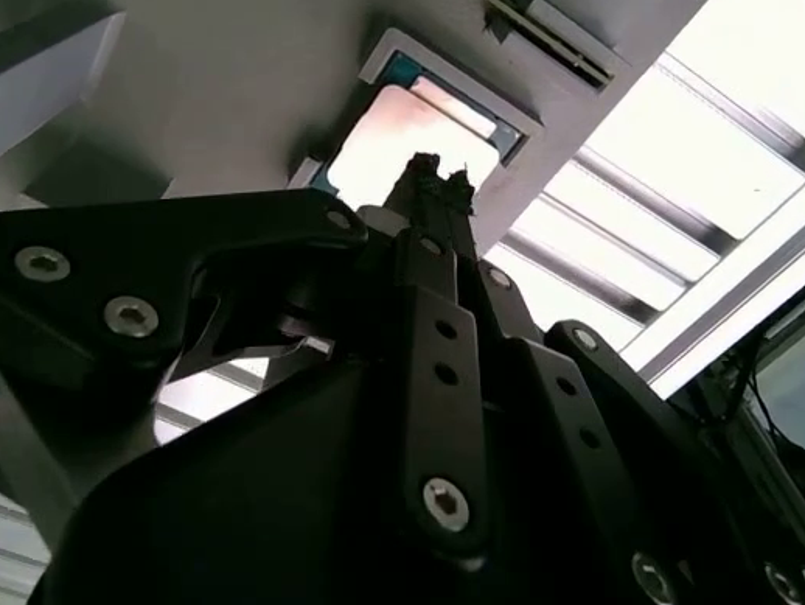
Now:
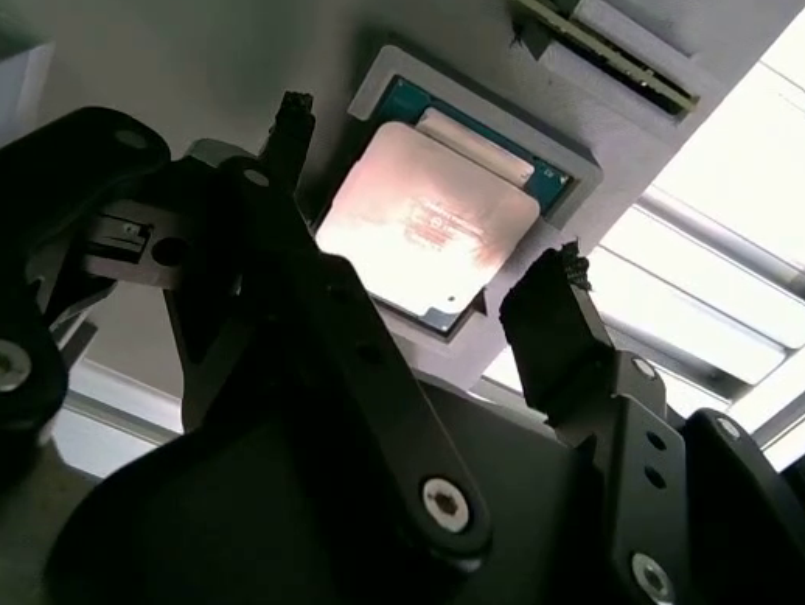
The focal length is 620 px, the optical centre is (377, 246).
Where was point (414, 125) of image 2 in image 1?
[408, 88]
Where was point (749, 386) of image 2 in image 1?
[659, 312]
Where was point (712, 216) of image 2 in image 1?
[630, 173]
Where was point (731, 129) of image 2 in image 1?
[644, 105]
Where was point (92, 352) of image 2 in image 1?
hidden
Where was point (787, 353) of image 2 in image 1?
[687, 286]
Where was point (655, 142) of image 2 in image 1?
[584, 109]
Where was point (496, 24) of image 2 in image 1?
[472, 16]
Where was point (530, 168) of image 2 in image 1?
[493, 126]
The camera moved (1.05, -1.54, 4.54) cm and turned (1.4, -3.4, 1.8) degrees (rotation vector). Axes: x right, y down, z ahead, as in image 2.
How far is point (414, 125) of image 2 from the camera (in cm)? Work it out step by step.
Match in image 1: (408, 88)
Lens distortion: small
Without the rotation = (408, 88) rotated by (-1.4, 3.4, -1.8) degrees = (440, 102)
Disparity in x = 440 - 414 = 26 px
Pixels from centre = 440 - 377 = 63 px
Depth = (focal length · move right - pixels from centre · move ahead) / disparity = (620 · 1.05 - 63 · 4.54) / 26 = (651 - 286.02) / 26 = 364.98 / 26 = 14.0 cm
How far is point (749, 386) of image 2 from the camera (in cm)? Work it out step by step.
Match in image 1: (659, 312)
Lens distortion: small
Without the rotation = (659, 312) rotated by (-1.4, 3.4, -1.8) degrees = (708, 320)
Disparity in y = 320 - 386 = -66 px
Pixels from centre = 320 - 246 = 74 px
Depth = (focal length · move down - pixels from centre · move ahead) / disparity = (620 · (-1.54) - 74 · 4.54) / (-66) = (-954.8 - 335.96) / (-66) = -1290.76 / (-66) = 19.6 cm
